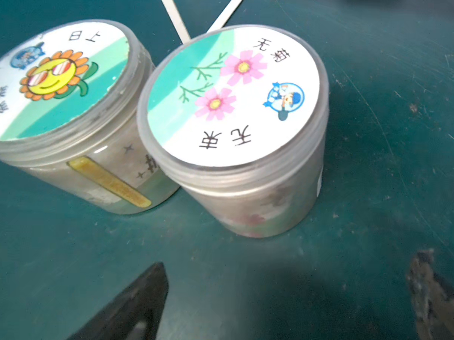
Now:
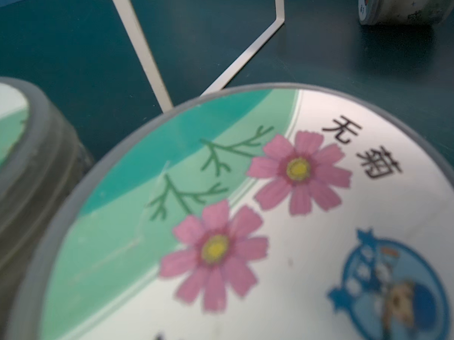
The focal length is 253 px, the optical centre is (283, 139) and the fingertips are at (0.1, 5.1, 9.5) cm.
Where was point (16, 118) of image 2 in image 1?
[122, 40]
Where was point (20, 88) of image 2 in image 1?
[114, 25]
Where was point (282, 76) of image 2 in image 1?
[273, 9]
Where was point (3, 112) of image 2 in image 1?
[113, 38]
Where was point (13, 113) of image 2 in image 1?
[119, 38]
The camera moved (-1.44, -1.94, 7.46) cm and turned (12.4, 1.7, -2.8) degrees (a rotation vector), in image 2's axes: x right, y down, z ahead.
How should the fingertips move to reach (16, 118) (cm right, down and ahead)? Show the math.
In image 1: (122, 40)
Lens distortion: small
With the camera's turn undone = (122, 40) rotated by (-12.4, -1.7, 2.8) degrees = (125, 90)
Parallax in x = 125 - 16 = 109 px
Pixels from centre = 125 - 283 = -158 px
Depth = (focal length × move right - pixels from centre × move ahead) / parallax = (253 × (-1.44) - (-158) × 7.46) / 109 = (-364.32 - (-1178.68)) / 109 = 814.36 / 109 = 7.5 cm
Right of the camera = (x - centre x) × depth / focal length = (16 - 283) × 7.5 / 253 = -7.9 cm
Down from the camera = (y - centre y) × depth / focal length = (118 - 139) × 7.5 / 253 = -0.6 cm
Offset = (right, down, depth) - fingertips = (-7.9, -0.6, 7.5) - (0.1, 5.1, 9.5) = (-8.0, -5.7, -2.0) cm
Between the fingers? no
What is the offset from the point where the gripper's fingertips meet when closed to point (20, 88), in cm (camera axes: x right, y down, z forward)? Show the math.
In image 1: (114, 25)
Lens distortion: small
With the camera's turn undone = (114, 25) rotated by (-12.4, -1.7, 2.8) degrees = (120, 77)
Parallax in x = 120 - 20 = 100 px
Pixels from centre = 120 - 283 = -163 px
Depth = (focal length × move right - pixels from centre × move ahead) / parallax = (253 × (-1.44) - (-163) × 7.46) / 100 = (-364.32 - (-1215.98)) / 100 = 851.66 / 100 = 8.5 cm
Right of the camera = (x - centre x) × depth / focal length = (20 - 283) × 8.5 / 253 = -8.8 cm
Down from the camera = (y - centre y) × depth / focal length = (88 - 139) × 8.5 / 253 = -1.7 cm
Offset = (right, down, depth) - fingertips = (-8.8, -1.7, 8.5) - (0.1, 5.1, 9.5) = (-8.9, -6.8, -1.0) cm
Between the fingers? no
